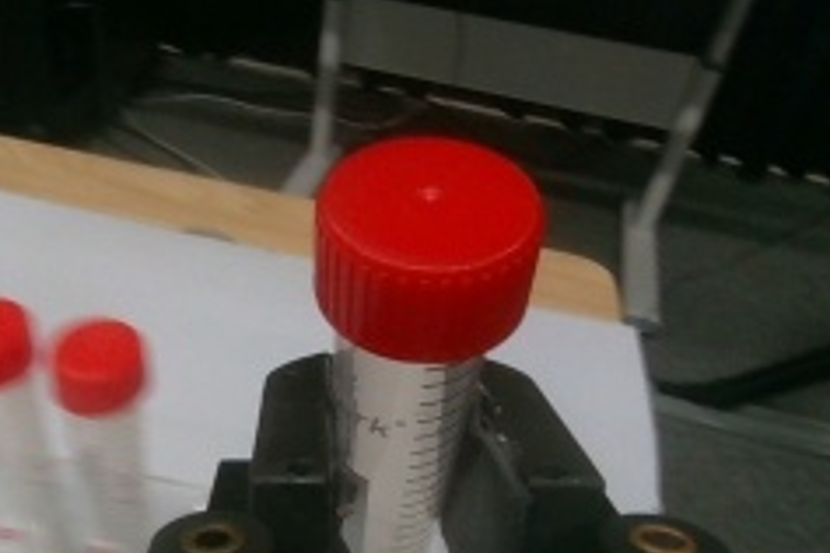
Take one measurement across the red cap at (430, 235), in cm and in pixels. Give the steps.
True size ≈ 1.9 cm
Edges: (430, 138), (430, 362)
Apparent size = 362 - 138 = 224 px
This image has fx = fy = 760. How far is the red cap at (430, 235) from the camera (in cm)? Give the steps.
Distance from the camera = focal length * true size / apparent size = 760 * 1.9 / 224 = 6.4 cm
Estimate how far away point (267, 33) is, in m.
2.112
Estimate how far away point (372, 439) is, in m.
0.076
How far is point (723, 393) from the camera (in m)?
1.248
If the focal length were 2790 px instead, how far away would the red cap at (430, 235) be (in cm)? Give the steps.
Distance from the camera = focal length * true size / apparent size = 2790 * 1.9 / 224 = 23.7 cm
